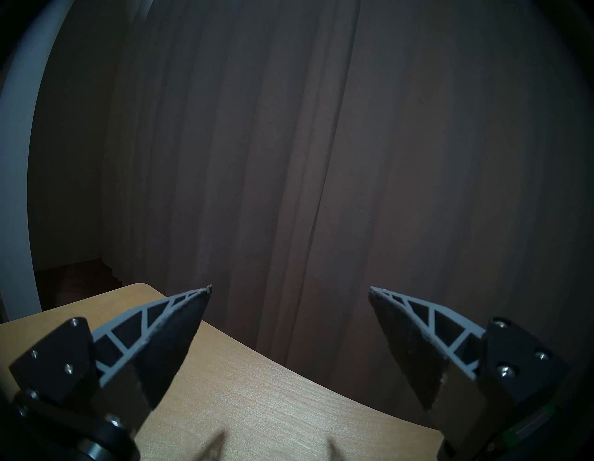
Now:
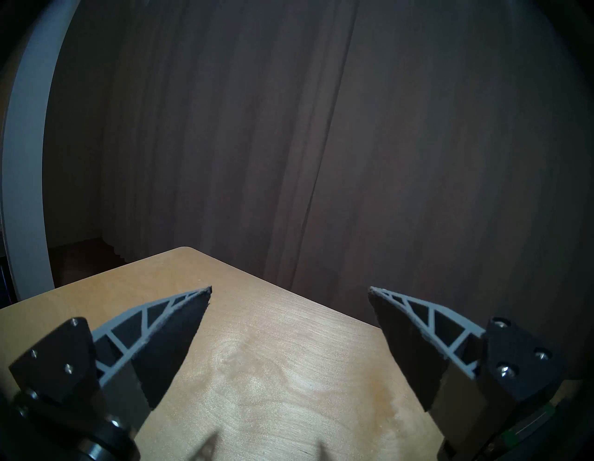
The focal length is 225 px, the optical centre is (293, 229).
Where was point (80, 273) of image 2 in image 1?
[77, 296]
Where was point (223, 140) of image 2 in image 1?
[217, 150]
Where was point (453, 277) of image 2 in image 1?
[492, 301]
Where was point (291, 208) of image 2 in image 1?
[293, 224]
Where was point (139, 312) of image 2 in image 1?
on the gripper
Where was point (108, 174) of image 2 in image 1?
[105, 193]
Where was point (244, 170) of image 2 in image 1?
[240, 183]
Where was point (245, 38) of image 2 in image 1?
[237, 38]
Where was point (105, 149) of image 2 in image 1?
[102, 166]
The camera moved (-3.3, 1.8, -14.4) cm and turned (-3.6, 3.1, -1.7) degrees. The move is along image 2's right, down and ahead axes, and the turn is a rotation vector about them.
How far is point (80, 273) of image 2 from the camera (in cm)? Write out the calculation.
In image 1: (77, 296)
Lens distortion: too large to triangulate
Depth ≈ 133.3 cm
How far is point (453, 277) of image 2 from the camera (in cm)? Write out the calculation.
In image 1: (492, 301)
Lens distortion: too large to triangulate
Depth ≈ 75.9 cm
